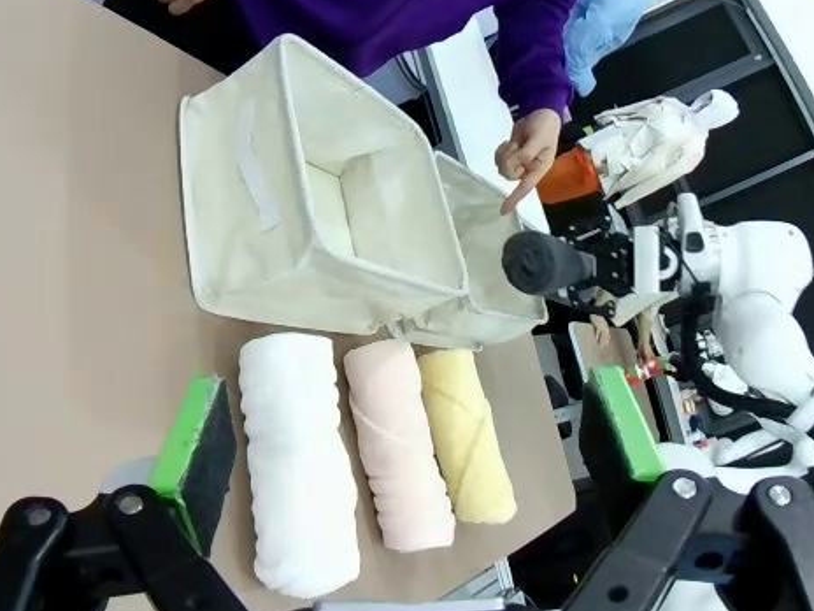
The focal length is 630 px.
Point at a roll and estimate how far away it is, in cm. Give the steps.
Position in the image: (390, 416)
Edges: (362, 456), (430, 439)
Apparent size = sqrt((430 - 362)**2 + (456 - 439)**2) = 70 px
True size ~ 7.0 cm
Depth = focal length * true size / apparent size = 630 * 7.0 / 70 = 63.0 cm
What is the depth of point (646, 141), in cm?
298.1
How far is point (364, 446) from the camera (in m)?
0.604
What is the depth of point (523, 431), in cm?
101.0
